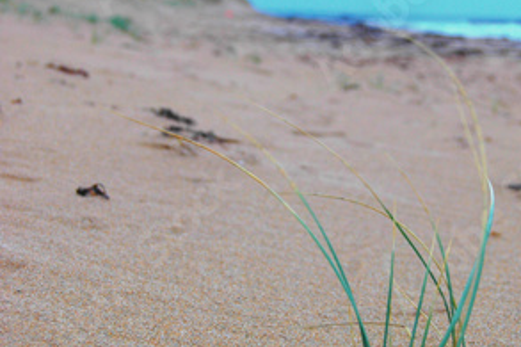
**Question:** Give me the range from the camera to the dark seaweed debris at x=187, y=127.
(A) 5.7 ft
(B) 9.8 ft
**Answer:** B

